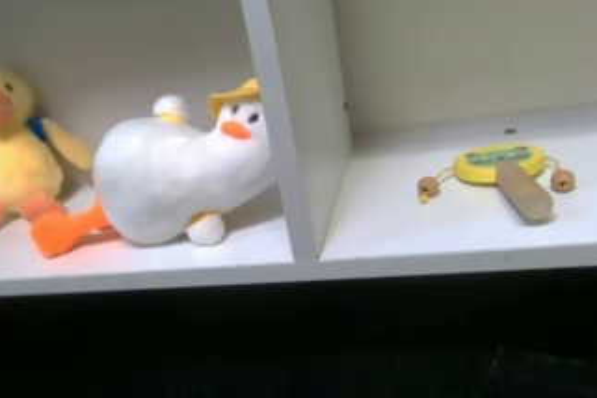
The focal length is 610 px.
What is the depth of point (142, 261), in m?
0.36
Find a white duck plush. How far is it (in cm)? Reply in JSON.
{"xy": [179, 172], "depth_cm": 34.3}
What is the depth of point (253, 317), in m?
0.44
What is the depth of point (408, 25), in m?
0.44
